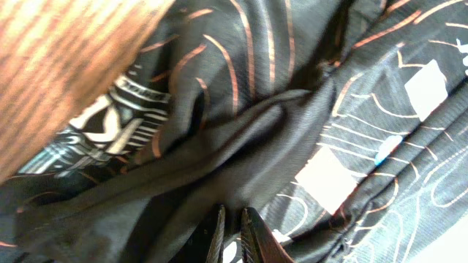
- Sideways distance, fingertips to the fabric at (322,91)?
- Right: 1.2in.
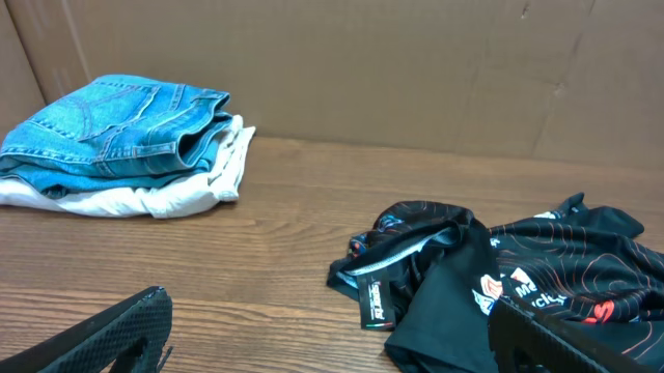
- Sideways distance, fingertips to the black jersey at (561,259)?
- Right: 9.4in.
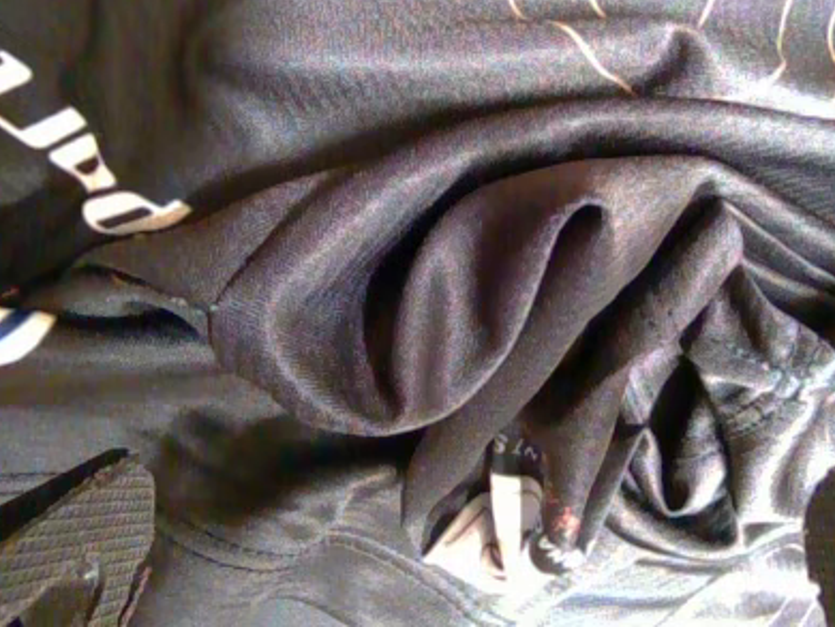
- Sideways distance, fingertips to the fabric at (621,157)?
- Right: 0.8in.
